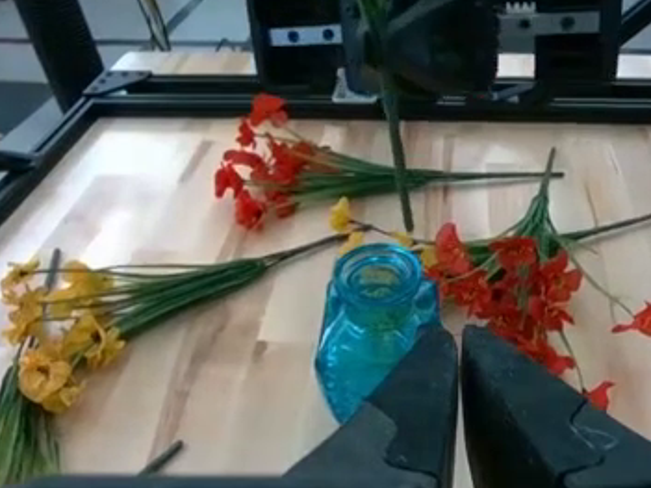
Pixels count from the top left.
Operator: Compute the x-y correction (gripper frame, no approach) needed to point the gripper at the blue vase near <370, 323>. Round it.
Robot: Go 0.03 m left and 0.09 m down.
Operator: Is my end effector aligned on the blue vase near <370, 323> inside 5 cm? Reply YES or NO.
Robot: NO
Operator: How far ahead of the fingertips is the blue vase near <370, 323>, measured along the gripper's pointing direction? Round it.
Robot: 0.18 m more.
